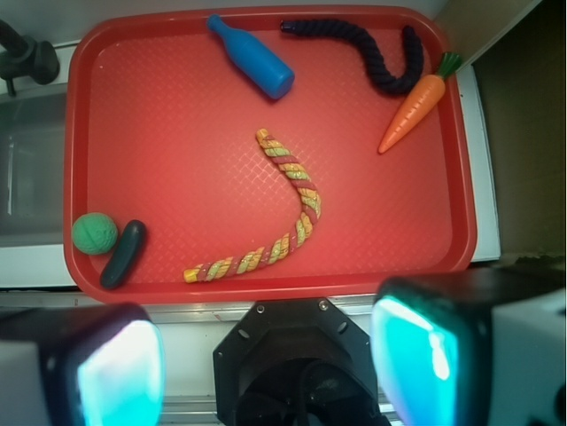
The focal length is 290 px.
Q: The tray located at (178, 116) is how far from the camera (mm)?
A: approximately 309 mm
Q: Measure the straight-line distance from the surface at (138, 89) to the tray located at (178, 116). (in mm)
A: approximately 55 mm
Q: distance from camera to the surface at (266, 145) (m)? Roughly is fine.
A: approximately 0.30 m
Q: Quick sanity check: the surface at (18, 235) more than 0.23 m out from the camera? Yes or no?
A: yes
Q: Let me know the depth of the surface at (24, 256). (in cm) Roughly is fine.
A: approximately 31 cm
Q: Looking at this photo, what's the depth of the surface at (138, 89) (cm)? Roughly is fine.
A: approximately 31 cm
